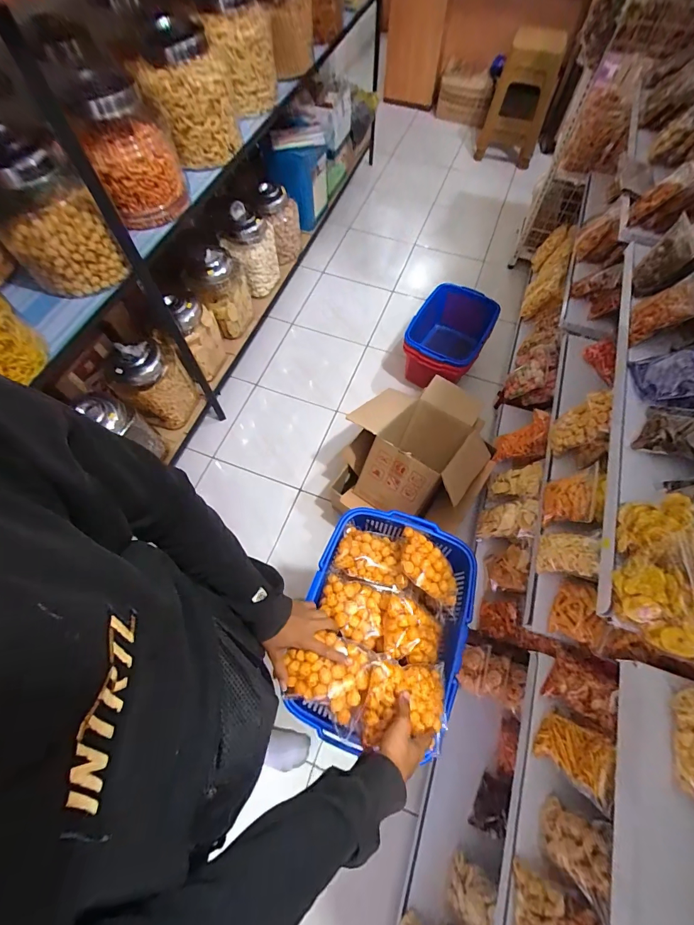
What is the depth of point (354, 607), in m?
0.688
